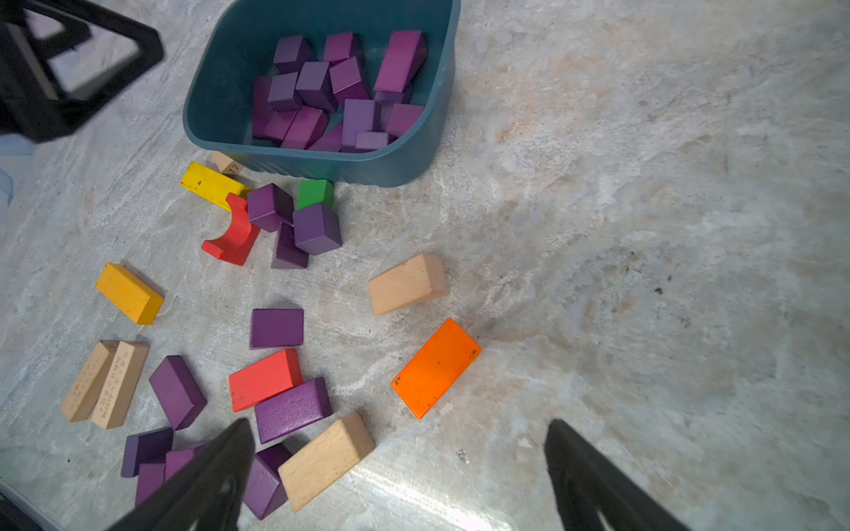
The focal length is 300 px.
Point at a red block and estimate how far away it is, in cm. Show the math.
Pixel: (264, 379)
Edge pixels: (231, 394), (298, 363)
Apparent size = √((298 - 231)² + (394 - 363)²) = 74 px
Real size ≈ 6.7 cm
Depth = focal length × real size / apparent size = 300 × 6.7 / 74 = 27.2 cm
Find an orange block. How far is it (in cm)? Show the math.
Pixel: (437, 367)
Edge pixels: (405, 402), (466, 333)
Apparent size = √((466 - 405)² + (402 - 333)²) = 92 px
Real size ≈ 6.3 cm
Depth = focal length × real size / apparent size = 300 × 6.3 / 92 = 20.5 cm
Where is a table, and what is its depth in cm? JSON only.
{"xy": [644, 230], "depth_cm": 21.9}
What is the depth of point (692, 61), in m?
0.234
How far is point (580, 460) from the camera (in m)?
0.077
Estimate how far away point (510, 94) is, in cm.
27.0
